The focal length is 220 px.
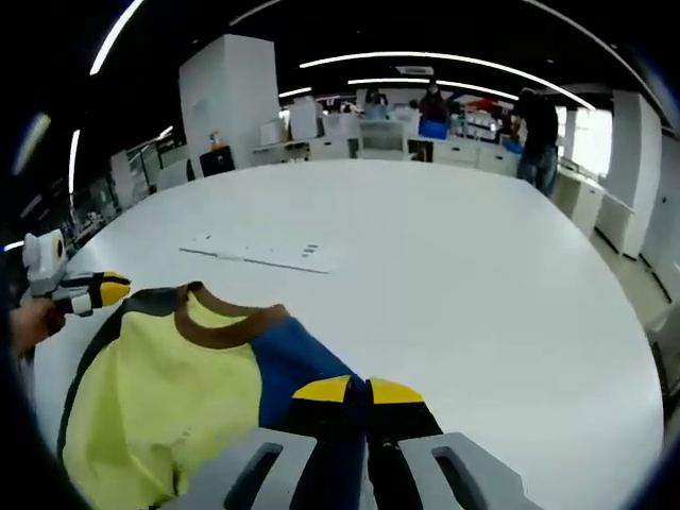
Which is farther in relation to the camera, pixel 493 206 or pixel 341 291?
pixel 493 206

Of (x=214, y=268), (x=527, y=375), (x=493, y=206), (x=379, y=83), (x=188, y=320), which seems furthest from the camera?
(x=379, y=83)

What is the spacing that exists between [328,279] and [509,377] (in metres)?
0.18

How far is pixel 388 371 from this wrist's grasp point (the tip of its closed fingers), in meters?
0.02

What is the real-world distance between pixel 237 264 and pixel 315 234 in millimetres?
109

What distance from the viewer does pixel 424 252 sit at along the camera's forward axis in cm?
24.6

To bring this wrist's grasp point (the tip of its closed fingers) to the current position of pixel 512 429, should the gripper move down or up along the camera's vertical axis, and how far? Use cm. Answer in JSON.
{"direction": "down", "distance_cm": 4.5}

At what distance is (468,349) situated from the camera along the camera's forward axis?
0.482 ft

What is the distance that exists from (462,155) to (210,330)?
2.06 m

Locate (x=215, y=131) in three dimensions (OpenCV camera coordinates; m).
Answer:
(-1.633, -1.691, 1.910)

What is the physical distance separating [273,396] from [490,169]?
7.019ft

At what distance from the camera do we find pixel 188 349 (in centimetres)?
15.1

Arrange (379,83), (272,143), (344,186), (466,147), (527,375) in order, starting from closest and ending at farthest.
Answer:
(527,375)
(344,186)
(466,147)
(272,143)
(379,83)

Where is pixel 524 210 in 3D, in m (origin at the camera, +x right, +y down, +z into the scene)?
(0.343, -0.125, 0.343)

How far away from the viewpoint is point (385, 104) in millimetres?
3009

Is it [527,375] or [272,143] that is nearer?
[527,375]

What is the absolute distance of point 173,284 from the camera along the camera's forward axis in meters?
0.23

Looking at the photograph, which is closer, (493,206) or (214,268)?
(214,268)

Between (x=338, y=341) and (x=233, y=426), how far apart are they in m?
0.10

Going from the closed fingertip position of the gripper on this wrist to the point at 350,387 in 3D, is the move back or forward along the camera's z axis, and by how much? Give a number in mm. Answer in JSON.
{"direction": "back", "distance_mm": 29}

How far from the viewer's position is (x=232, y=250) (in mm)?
283

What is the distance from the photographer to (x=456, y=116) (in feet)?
12.24

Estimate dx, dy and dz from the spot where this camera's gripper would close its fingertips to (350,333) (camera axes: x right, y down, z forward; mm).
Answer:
(-13, -10, 42)

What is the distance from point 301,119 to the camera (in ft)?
5.93

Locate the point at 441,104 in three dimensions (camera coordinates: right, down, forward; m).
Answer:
(1.266, -2.413, 2.370)

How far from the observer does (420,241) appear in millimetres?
265

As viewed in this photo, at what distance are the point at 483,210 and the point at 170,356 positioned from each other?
1.551ft
